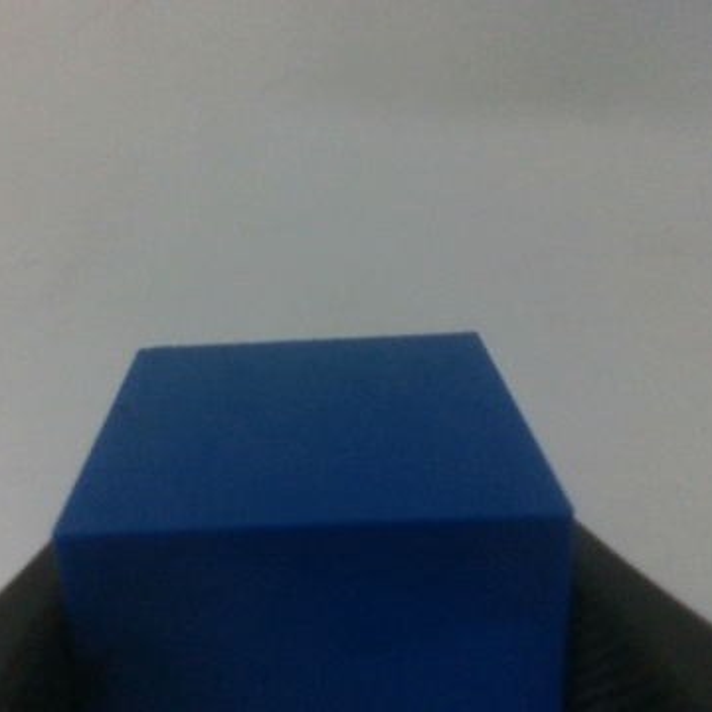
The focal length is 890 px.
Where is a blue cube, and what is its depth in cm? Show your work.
Pixel: (317, 525)
Edge pixels: (58, 523), (572, 523)
Size in the image = 572 - 58 = 514 px
True size ≈ 5.9 cm
Depth = focal length × true size / size in the image = 890 × 5.9 / 514 = 10.2 cm
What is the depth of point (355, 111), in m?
0.216
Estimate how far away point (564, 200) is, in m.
0.219
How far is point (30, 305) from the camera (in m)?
0.230
